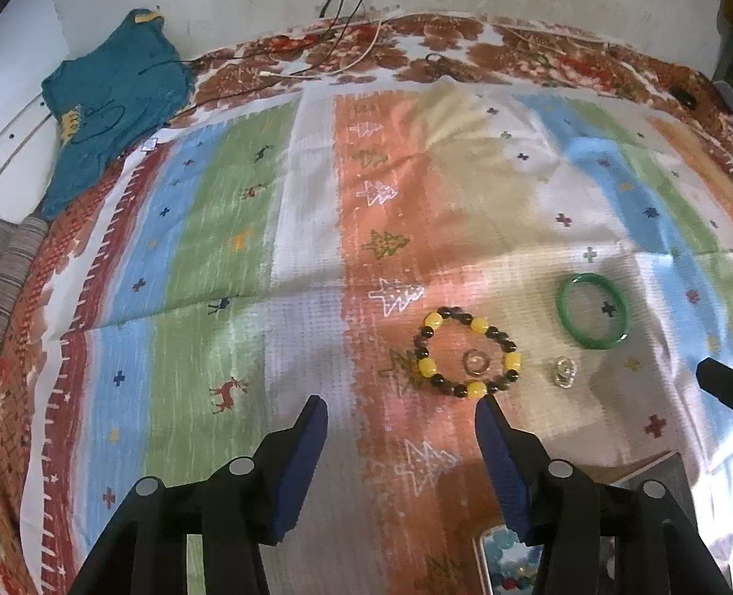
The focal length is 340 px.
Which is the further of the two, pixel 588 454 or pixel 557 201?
pixel 557 201

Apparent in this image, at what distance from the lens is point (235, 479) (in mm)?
71

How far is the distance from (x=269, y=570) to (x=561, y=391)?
0.247m

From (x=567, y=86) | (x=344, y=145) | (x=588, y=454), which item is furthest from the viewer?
(x=567, y=86)

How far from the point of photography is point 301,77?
551mm

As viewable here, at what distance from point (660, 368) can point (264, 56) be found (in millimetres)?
893

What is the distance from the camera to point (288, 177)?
371 millimetres

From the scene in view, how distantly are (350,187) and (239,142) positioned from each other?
224 millimetres

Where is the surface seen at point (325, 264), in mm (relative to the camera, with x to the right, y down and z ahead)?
(-37, -30, 299)

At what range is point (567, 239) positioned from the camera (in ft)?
0.928

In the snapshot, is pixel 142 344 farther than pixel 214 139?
No

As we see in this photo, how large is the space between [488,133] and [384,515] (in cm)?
44.8

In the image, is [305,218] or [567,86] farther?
[567,86]

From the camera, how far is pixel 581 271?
0.878 ft

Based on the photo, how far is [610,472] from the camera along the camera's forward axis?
175 millimetres

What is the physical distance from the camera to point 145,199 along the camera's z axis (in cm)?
40.3

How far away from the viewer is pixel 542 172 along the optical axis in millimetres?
345

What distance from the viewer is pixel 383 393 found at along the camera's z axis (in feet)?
0.749

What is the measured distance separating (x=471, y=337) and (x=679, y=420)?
0.203m

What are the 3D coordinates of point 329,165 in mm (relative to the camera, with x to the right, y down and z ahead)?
(-45, -155, 374)

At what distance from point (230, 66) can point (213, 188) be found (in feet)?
1.568

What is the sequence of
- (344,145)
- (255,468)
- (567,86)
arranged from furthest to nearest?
(567,86)
(344,145)
(255,468)

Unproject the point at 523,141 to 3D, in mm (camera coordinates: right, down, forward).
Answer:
(206, -216, 386)
